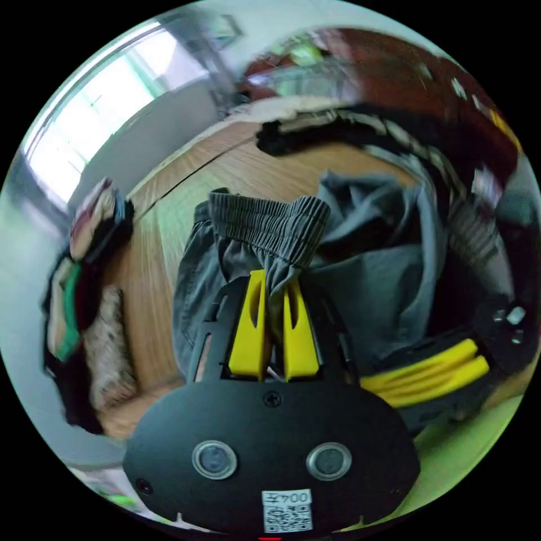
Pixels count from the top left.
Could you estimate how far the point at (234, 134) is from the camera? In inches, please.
30 in
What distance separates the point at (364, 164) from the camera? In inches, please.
15 in
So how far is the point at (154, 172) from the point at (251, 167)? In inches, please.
50 in
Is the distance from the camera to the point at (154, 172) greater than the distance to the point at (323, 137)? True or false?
true
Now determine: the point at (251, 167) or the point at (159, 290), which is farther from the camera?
the point at (251, 167)
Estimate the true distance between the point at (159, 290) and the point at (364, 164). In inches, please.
28 in
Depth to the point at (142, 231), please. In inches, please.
22 in
